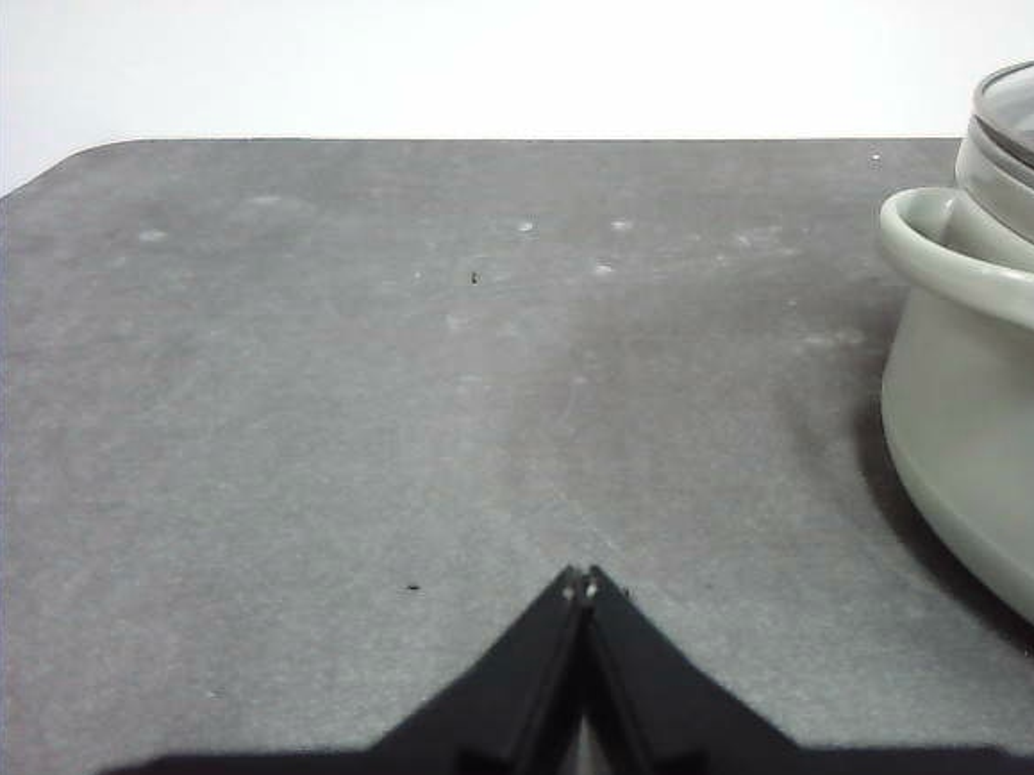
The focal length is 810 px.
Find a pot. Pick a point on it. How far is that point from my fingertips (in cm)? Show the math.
Where the fingertips would meet: at (580, 593), depth ~ 13.3 cm
Pot: at (1009, 388), depth ~ 22.5 cm
Ahead = object depth - fingertip depth = 22.5 - 13.3 = 9.2 cm
Right of the fingertips ~ 11.8 cm
Down from the fingertips ~ -3.8 cm
Total distance = sqrt(ahead**2 + right**2 + down**2) = sqrt(9.2**2 + 11.8**2 + (-3.8)**2) = 15.4 cm
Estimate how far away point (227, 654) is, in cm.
25.2
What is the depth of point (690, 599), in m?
0.27
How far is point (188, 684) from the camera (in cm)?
24.2
